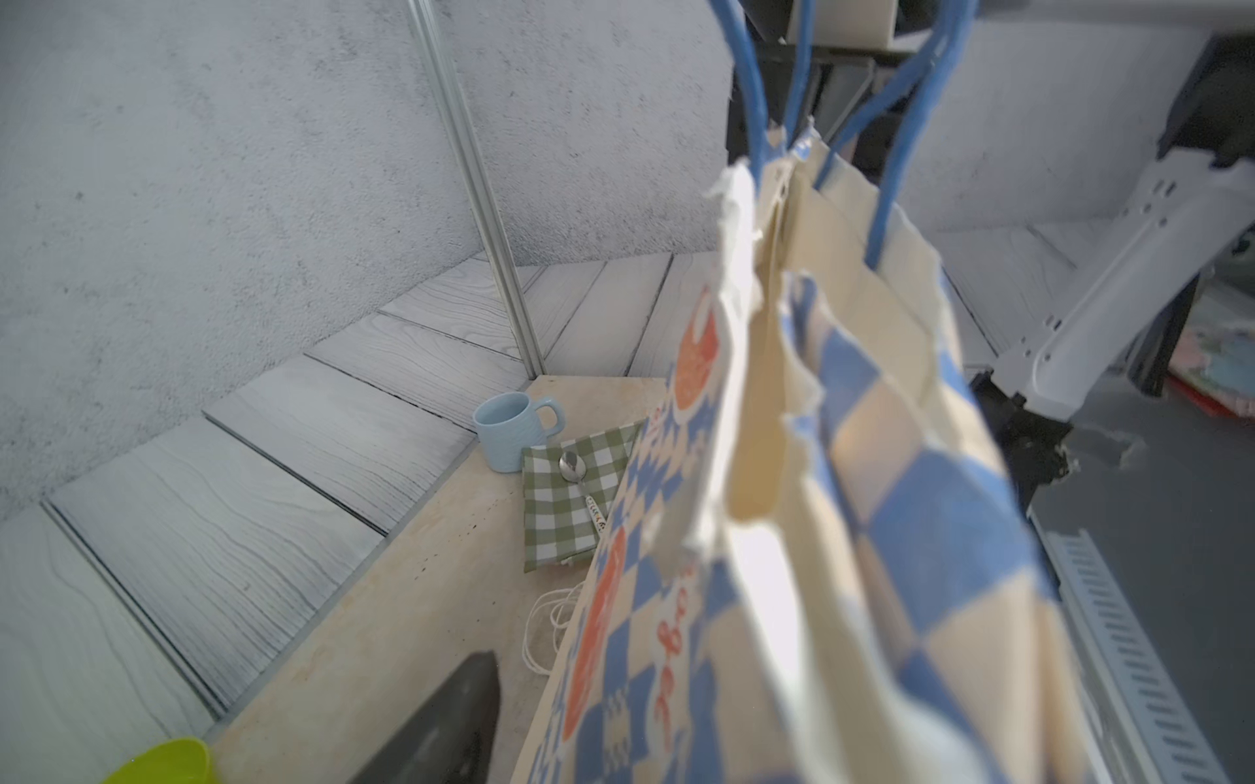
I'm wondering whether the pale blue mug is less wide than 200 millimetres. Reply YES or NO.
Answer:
YES
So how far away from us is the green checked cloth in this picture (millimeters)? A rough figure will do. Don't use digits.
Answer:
five hundred forty-six millimetres
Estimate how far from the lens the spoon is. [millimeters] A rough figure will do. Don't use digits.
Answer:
six hundred thirty-one millimetres
